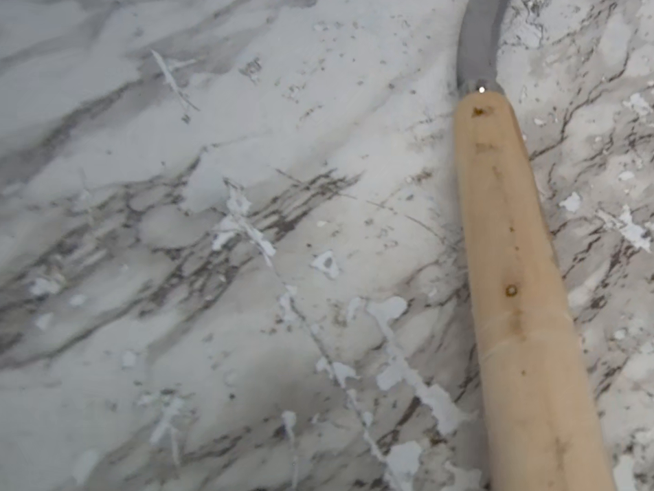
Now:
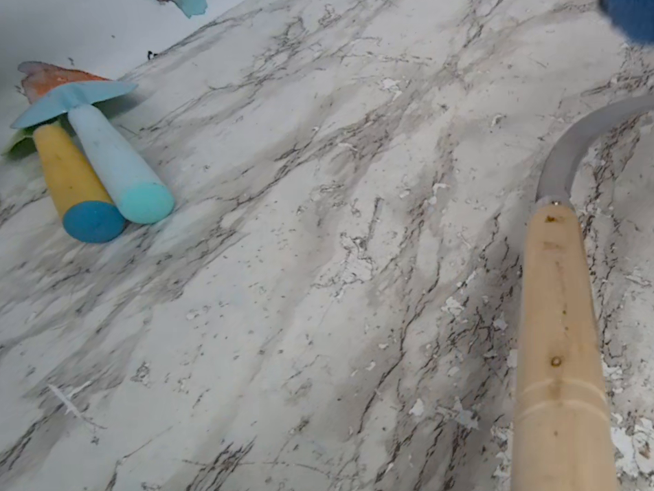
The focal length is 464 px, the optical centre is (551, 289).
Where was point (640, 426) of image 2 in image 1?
out of view
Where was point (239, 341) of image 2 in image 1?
[367, 68]
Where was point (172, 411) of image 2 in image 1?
[275, 116]
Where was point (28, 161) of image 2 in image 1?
out of view
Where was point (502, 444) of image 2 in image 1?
out of view
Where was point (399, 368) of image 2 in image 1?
[556, 151]
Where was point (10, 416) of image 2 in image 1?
[106, 69]
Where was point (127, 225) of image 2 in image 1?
out of view
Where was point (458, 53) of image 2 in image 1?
out of view
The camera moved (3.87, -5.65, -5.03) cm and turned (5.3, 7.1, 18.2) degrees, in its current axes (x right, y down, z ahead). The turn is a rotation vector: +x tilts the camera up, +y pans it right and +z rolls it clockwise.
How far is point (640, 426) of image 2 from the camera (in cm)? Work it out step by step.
Match in image 1: out of view, so can't triangulate
Depth ≈ 18.3 cm
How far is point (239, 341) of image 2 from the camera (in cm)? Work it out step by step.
Match in image 1: (367, 68)
Lens distortion: small, but non-square pixels can throw off triangulation
Depth ≈ 21.9 cm
